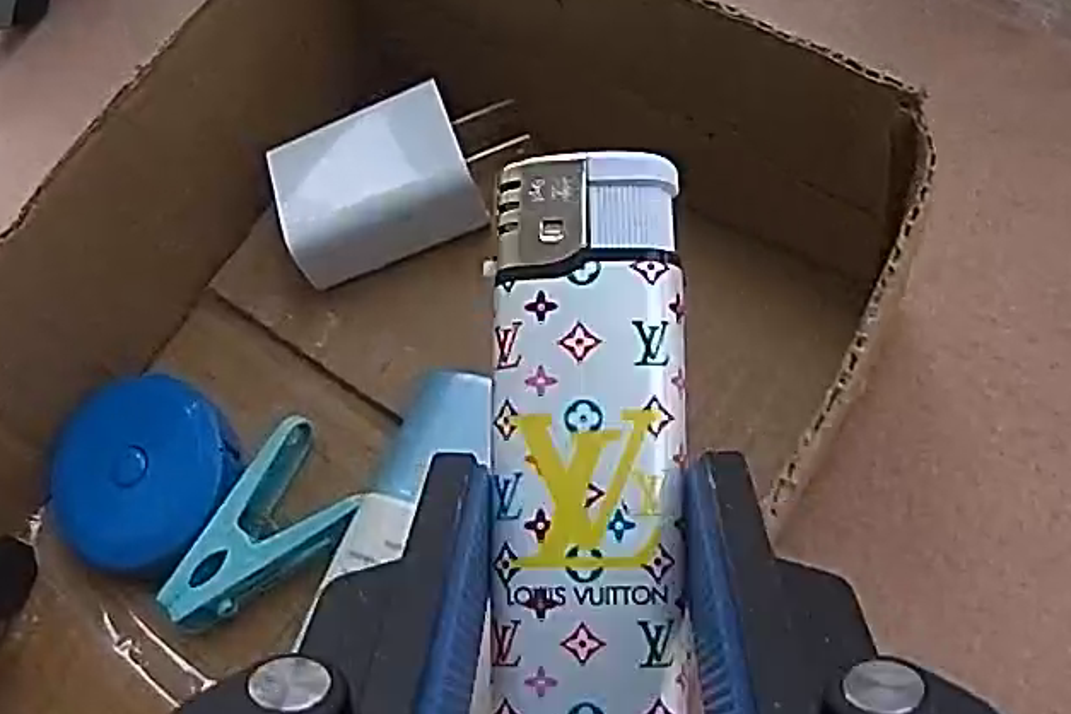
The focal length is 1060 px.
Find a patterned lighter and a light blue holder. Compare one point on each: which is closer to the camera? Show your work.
Patterned lighter: pixel (593, 702), depth ≈ 10.9 cm
Light blue holder: pixel (233, 557), depth ≈ 21.3 cm
Depths: 10.9 < 21.3
Answer: patterned lighter
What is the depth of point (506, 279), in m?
0.123
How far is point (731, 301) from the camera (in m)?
0.238
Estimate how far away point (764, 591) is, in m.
0.092
